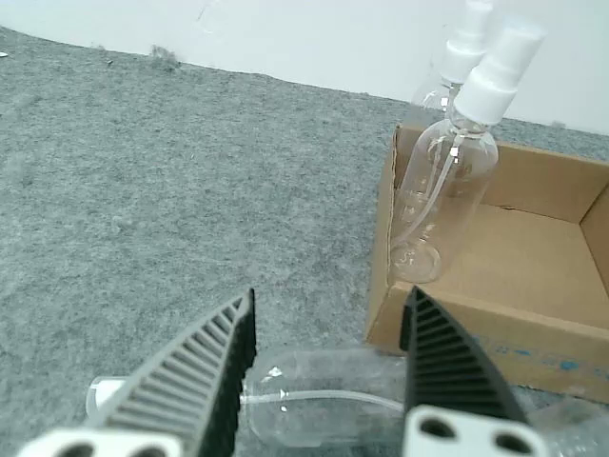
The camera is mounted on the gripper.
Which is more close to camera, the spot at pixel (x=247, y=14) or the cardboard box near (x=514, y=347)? cardboard box near (x=514, y=347)
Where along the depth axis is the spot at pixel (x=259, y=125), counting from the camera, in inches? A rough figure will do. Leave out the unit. 15
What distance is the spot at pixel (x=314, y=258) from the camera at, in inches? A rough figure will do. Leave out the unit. 11
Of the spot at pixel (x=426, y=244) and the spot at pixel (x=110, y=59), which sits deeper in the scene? spot at pixel (x=110, y=59)
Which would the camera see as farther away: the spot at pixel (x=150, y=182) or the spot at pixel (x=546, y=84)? spot at pixel (x=546, y=84)
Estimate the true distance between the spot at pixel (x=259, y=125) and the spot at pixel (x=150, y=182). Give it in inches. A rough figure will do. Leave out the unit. 5
